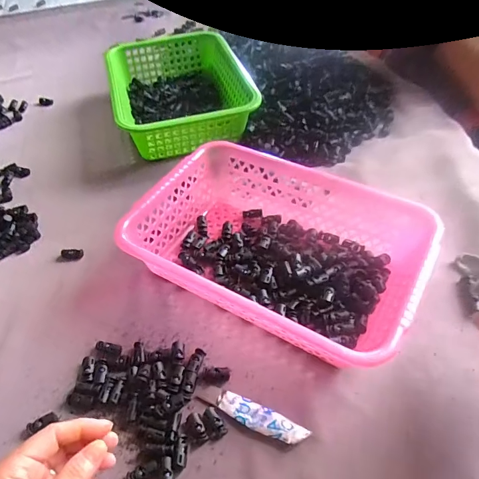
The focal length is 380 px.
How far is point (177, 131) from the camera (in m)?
0.64
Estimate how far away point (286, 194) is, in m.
0.41
